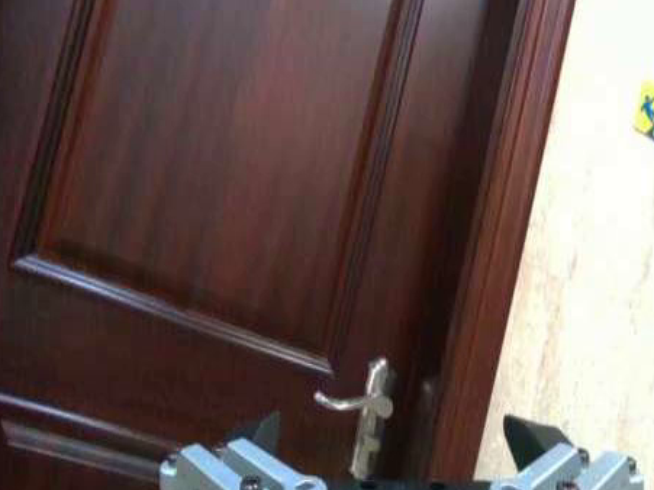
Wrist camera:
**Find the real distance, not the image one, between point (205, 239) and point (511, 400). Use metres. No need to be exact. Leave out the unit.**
0.46

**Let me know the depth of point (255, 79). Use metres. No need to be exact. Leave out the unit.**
0.69

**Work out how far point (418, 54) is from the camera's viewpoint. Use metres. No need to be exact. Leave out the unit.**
0.73

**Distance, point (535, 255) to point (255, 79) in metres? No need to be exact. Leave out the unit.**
0.44

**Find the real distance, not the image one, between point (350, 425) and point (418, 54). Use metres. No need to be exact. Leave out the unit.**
0.43

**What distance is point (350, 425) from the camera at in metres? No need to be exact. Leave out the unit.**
0.70

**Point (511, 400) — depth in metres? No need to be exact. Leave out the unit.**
0.65

